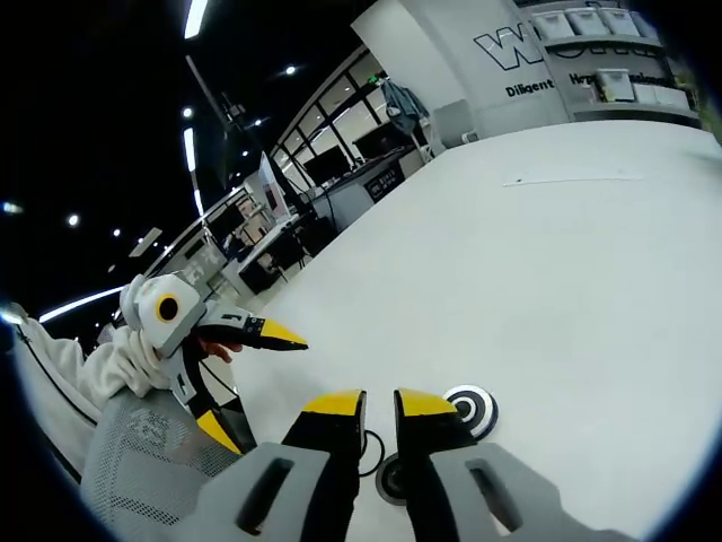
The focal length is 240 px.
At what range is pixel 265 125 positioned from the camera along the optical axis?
138.24 inches

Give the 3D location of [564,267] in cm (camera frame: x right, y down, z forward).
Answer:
(19.5, -1.1, 18.6)

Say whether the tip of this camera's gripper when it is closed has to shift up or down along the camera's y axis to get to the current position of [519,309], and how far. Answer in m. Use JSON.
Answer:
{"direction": "up", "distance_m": 0.032}

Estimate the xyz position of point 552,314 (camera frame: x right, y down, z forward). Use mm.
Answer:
(154, 31, 162)

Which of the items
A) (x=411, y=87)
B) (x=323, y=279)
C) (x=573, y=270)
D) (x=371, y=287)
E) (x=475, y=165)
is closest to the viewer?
(x=573, y=270)

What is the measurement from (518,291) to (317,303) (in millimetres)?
327

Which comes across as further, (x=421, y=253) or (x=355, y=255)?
(x=355, y=255)

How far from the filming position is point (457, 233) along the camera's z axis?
356 mm

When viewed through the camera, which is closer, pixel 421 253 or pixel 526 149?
pixel 421 253

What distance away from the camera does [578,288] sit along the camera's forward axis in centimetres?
15.9

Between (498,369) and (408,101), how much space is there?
242.4 cm

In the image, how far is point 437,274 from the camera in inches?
11.82

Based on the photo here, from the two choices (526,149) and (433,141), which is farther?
(433,141)

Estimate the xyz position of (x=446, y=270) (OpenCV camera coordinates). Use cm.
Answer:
(9.4, -1.0, 29.7)

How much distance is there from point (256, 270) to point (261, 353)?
10.699ft

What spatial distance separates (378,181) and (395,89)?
975mm

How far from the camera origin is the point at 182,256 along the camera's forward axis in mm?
4165

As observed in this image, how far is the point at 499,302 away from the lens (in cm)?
21.0

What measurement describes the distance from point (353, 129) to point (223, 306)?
4.007 meters

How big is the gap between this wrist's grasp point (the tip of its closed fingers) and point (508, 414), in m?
0.095

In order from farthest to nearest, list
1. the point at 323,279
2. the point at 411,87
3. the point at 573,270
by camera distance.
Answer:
the point at 411,87
the point at 323,279
the point at 573,270

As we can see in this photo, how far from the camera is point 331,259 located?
0.573 metres

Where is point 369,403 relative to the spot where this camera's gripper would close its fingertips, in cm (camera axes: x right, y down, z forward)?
(-0.7, 5.4, 7.3)

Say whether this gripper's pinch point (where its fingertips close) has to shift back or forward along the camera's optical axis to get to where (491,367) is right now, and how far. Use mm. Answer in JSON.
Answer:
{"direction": "forward", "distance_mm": 38}

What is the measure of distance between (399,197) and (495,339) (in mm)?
601

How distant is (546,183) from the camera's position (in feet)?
1.055

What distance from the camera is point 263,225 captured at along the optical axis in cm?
423.4
